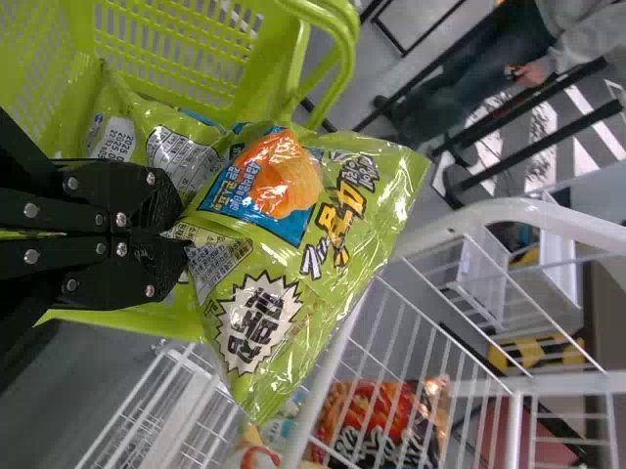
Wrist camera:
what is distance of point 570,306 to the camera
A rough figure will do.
About 5 ft
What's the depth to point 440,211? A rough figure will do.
About 7 ft
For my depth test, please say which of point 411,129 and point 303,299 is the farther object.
Point 411,129
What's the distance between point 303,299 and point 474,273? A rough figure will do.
About 7 ft
